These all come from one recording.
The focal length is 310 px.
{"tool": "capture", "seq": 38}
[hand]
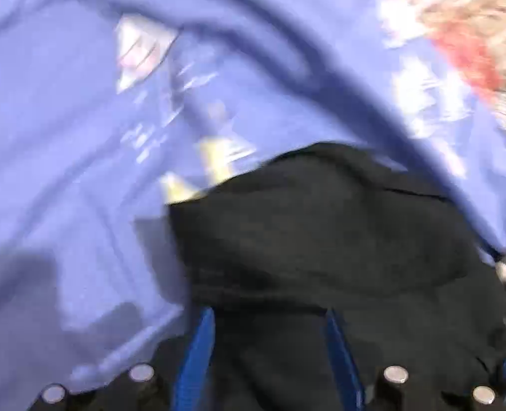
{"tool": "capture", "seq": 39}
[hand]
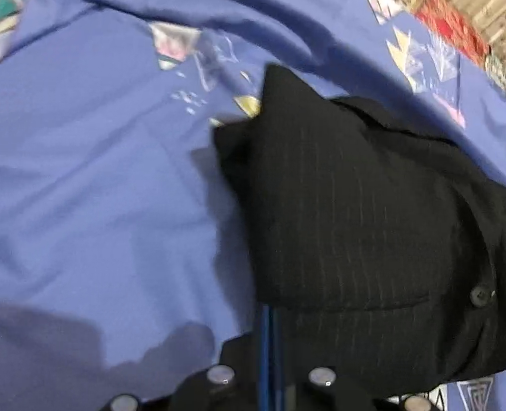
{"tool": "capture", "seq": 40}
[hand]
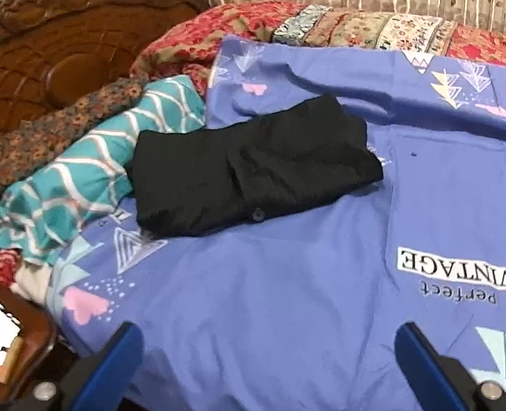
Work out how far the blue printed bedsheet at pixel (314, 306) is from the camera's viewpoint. about 304 mm
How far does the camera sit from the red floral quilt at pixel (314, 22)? about 776 mm
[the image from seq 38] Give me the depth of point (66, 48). about 237 mm
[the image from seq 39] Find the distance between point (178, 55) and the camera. about 335 mm
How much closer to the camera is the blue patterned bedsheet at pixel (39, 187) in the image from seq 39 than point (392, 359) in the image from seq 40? 51 mm
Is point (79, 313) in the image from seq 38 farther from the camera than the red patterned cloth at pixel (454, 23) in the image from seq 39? no
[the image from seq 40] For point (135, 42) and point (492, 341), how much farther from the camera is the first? about 731 mm
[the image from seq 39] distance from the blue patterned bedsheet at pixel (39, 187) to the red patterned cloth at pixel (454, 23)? about 833 mm
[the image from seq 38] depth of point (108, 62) about 256 mm
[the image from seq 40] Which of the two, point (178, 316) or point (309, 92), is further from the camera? point (309, 92)
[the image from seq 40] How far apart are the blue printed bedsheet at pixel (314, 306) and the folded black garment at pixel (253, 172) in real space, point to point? about 251 mm
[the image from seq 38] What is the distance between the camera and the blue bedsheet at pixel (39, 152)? about 190 mm
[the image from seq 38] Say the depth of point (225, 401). about 160 mm
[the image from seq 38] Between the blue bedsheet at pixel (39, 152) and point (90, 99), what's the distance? about 69 mm
